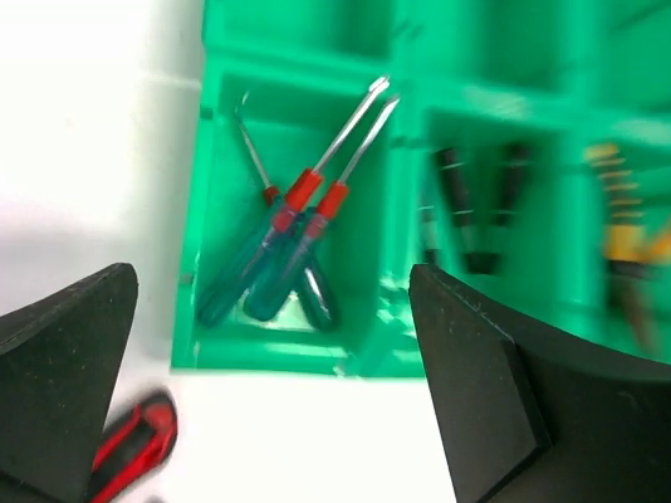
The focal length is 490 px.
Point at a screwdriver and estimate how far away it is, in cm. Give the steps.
Location: (269, 294)
Endpoints: (254, 317), (398, 99)
Apparent span = √((398 − 254)² + (317 − 99)²) = 261 px
Actual span ≈ 15.9 cm
Distance from the camera = focal length × actual span ÷ apparent span = 490 × 15.9 ÷ 261 = 29.9 cm
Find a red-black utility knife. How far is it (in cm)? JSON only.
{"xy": [138, 443], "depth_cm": 28.9}
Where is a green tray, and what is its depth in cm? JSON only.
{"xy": [512, 30], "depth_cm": 37.3}
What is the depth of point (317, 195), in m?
0.329
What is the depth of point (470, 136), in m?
0.332
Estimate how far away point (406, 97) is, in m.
0.283
